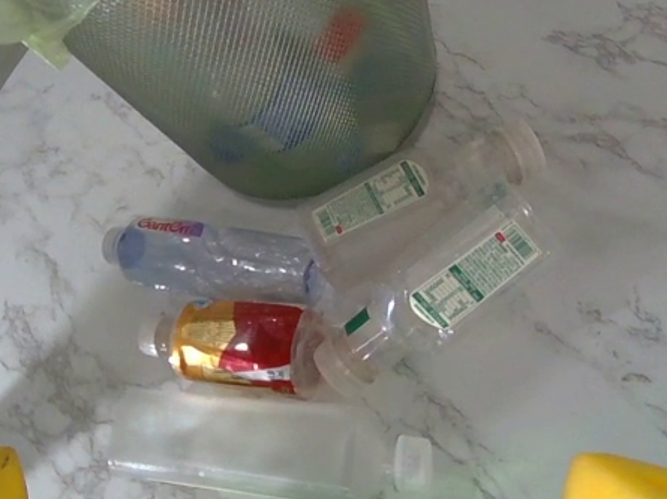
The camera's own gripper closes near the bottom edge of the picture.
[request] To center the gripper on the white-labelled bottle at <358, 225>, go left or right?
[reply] Right
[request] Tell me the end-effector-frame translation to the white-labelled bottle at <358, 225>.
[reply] Right 1.6 inches / down 2.8 inches / forward 11.1 inches
